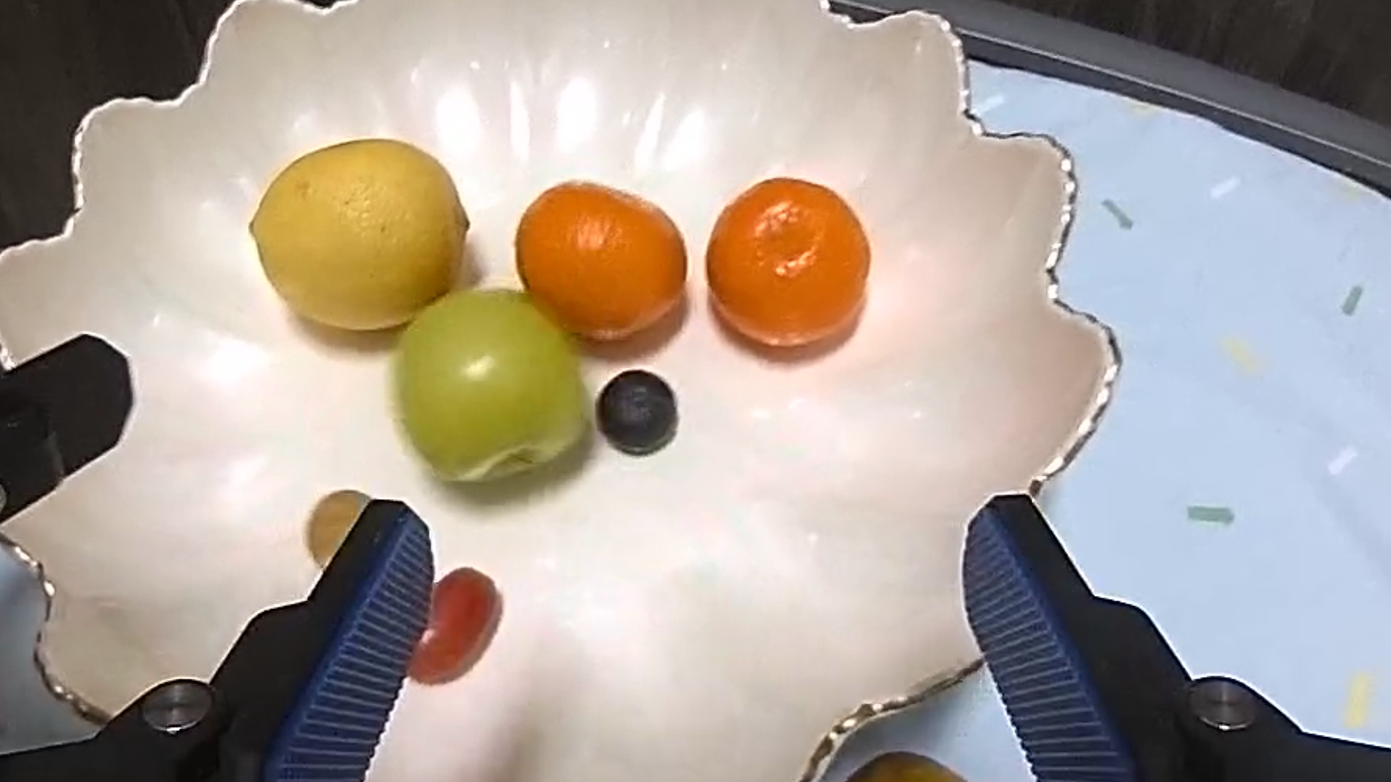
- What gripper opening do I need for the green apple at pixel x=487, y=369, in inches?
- 1.8 inches.
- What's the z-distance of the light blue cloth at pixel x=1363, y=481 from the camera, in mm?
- 235 millimetres.
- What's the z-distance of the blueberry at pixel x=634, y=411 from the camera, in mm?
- 243 millimetres.
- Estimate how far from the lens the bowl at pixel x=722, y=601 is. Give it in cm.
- 21.8 centimetres.
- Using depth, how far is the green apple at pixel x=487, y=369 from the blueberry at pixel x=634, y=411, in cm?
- 4.3 centimetres.
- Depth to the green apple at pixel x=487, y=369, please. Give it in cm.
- 21.7 centimetres.
